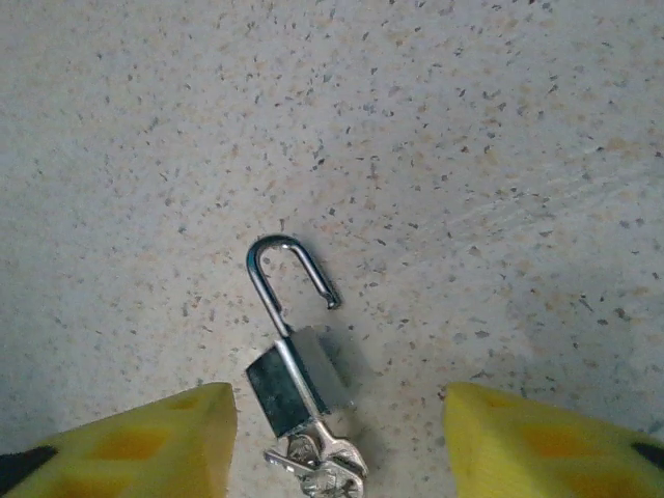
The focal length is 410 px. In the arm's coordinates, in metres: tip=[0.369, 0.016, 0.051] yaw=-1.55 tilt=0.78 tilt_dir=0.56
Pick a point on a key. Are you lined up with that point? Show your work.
Key: pixel (322, 472)
Going straight down, the gripper lands at: (398, 383)
Offset right in the image ~ -0.025 m
Offset up in the image ~ -0.028 m
Image right, in the arm's axes = (cos(yaw), sin(yaw)) = (cos(-1.55), sin(-1.55)) = (0.021, -1.000)
Image up, in the arm's axes = (-sin(yaw), cos(yaw)) = (1.000, 0.021)
Move = offset right * image right + offset up * image up = -0.025 * (0.021, -1.000) + (-0.028) * (1.000, 0.021) = (-0.029, 0.024) m
Goal = tip + move = (0.369, 0.016) + (-0.029, 0.024) = (0.340, 0.040) m
Length of the move = sqrt((-0.029)**2 + 0.024**2) = 0.038 m
Lined up (within 0.02 m)? 0.038 >= 0.02, so no
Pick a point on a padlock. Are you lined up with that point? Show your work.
Padlock: pixel (296, 363)
Going straight down, the gripper lands at: (398, 383)
Offset right in the image ~ -0.025 m
Offset up in the image ~ 0.007 m
Image right, in the arm's axes = (cos(yaw), sin(yaw)) = (cos(-1.55), sin(-1.55)) = (0.021, -1.000)
Image up, in the arm's axes = (-sin(yaw), cos(yaw)) = (1.000, 0.021)
Move = offset right * image right + offset up * image up = -0.025 * (0.021, -1.000) + 0.007 * (1.000, 0.021) = (0.006, 0.025) m
Goal = tip + move = (0.369, 0.016) + (0.006, 0.025) = (0.375, 0.041) m
Length of the move = sqrt(0.006**2 + 0.025**2) = 0.026 m
Lined up (within 0.02 m)? 0.026 >= 0.02, so no
